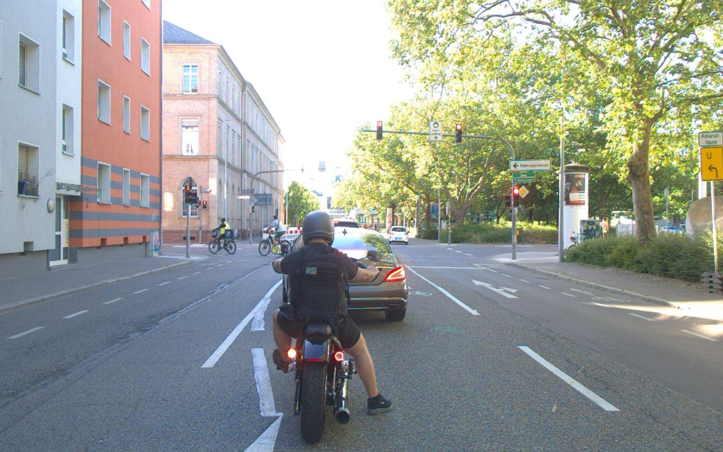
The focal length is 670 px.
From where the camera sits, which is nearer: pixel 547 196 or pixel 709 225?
pixel 709 225

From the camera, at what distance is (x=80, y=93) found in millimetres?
21572

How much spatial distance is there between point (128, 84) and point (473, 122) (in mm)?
28999

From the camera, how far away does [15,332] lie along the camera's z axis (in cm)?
983

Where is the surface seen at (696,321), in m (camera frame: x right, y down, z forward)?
(5.68, 1.54, 11.40)

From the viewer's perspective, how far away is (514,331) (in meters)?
9.74

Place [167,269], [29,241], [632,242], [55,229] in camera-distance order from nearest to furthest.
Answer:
[29,241]
[55,229]
[632,242]
[167,269]

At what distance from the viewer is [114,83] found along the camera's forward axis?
80.9 ft

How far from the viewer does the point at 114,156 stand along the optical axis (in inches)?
971

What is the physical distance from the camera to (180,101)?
4791cm

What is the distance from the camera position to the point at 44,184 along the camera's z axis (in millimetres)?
18749

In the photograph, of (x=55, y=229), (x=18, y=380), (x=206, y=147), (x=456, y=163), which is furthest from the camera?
(x=456, y=163)

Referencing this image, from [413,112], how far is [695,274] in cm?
3820

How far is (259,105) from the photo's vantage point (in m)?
69.7

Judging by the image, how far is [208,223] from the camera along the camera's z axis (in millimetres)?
48005

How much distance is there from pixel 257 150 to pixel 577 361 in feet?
208

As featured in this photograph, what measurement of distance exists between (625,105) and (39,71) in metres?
16.6

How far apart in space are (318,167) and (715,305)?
1597 inches

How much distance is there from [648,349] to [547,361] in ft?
5.85

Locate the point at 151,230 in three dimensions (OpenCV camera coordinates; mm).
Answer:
(-9346, 169, 29653)

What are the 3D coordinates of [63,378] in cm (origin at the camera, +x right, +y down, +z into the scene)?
(-311, 151, 695)

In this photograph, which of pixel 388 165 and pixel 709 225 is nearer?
pixel 709 225

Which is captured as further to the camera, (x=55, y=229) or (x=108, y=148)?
(x=108, y=148)
